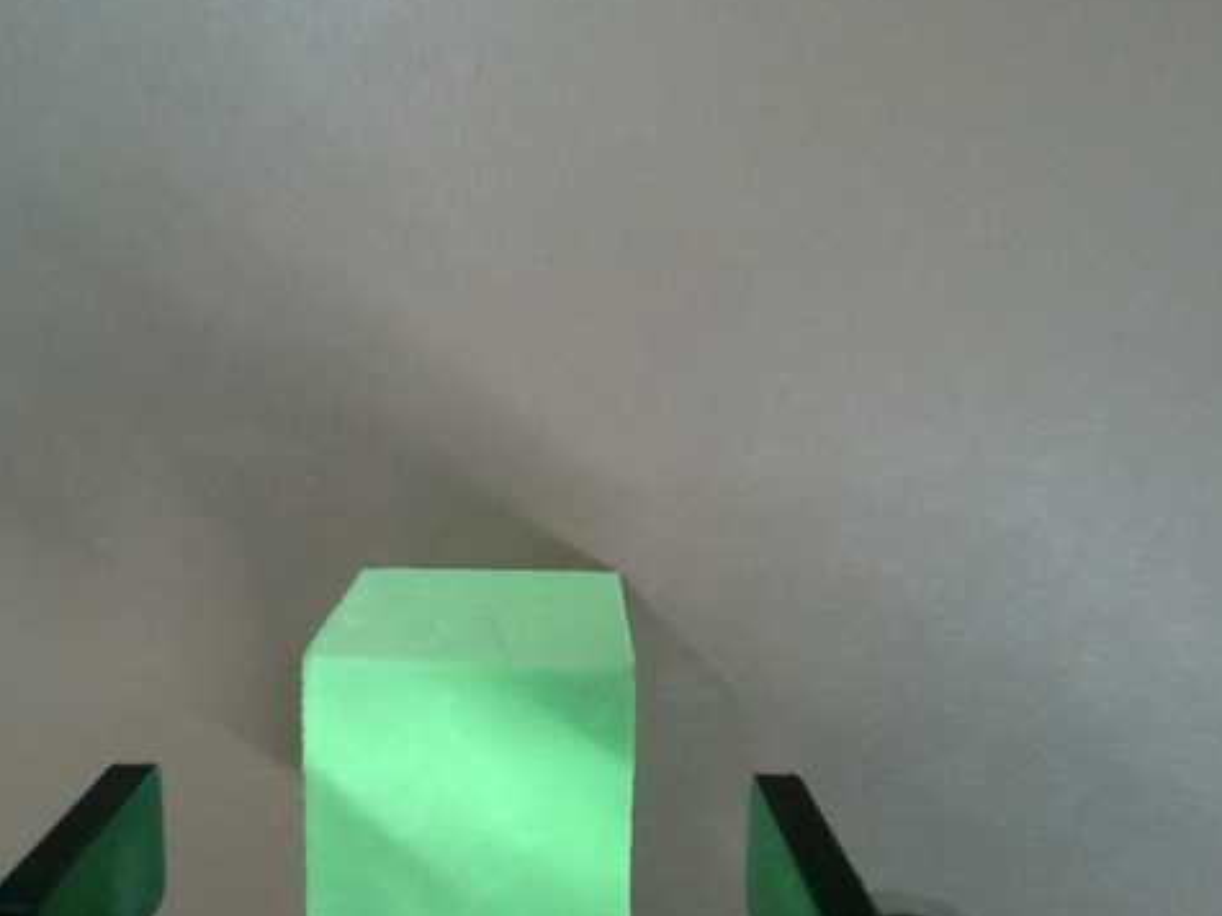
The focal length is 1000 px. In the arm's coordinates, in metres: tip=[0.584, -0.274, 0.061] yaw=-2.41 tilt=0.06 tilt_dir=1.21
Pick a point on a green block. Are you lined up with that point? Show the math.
Green block: pixel (469, 775)
Where the gripper would land: (461, 804)
Gap right in the picture ≈ 0.001 m
Gap up in the picture ≈ 0.006 m
Picture right, in the arm's axes = (cos(yaw), sin(yaw)) = (cos(-2.41), sin(-2.41)) = (-0.744, -0.668)
Picture up, in the arm's axes = (-sin(yaw), cos(yaw)) = (0.668, -0.744)
Move = gap right × picture right + gap up × picture up = 0.001 × (-0.744, -0.668) + 0.006 × (0.668, -0.744) = (0.003, -0.005) m
Goal = tip + move = (0.584, -0.274) + (0.003, -0.005) = (0.587, -0.279) m
Distance to move = √(0.003² + (-0.005)²) = 0.006 m
Lined up (within 0.02 m)? 0.006 < 0.02, so yes
